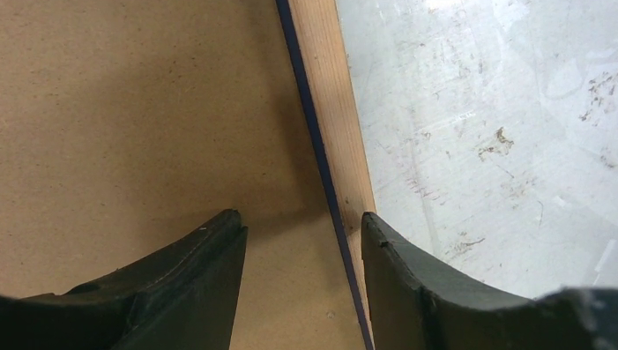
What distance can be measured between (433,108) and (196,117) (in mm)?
101

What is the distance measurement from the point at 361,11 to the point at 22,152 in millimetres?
124

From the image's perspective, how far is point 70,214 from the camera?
13.1cm

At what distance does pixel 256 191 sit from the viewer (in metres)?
0.151

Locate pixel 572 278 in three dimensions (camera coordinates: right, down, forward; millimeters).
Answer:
(180, 70, 255)

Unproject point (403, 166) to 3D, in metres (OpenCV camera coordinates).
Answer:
(0.043, -0.004, 0.175)

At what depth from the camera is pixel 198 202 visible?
14.5 centimetres

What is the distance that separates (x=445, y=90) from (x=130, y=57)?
0.125 m

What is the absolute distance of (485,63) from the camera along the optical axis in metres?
0.168

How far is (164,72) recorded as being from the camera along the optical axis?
12.4 centimetres

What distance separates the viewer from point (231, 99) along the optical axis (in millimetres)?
134

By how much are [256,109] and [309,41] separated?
0.098 ft

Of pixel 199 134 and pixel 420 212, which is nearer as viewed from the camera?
pixel 199 134

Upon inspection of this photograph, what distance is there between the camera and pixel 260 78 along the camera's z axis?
0.135 m

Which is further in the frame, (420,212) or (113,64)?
(420,212)

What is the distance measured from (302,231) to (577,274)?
0.211m

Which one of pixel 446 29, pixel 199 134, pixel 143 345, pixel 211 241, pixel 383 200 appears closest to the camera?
pixel 143 345

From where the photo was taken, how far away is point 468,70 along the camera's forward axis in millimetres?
167

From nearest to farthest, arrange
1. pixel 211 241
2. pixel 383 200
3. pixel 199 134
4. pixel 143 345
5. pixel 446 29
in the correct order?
pixel 143 345, pixel 211 241, pixel 199 134, pixel 446 29, pixel 383 200

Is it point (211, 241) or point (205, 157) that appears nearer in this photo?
point (211, 241)

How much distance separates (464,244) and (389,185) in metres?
0.067

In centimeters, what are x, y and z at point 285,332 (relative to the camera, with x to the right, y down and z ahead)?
(-1.1, 7.6, 18.4)

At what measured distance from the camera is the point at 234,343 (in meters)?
0.176
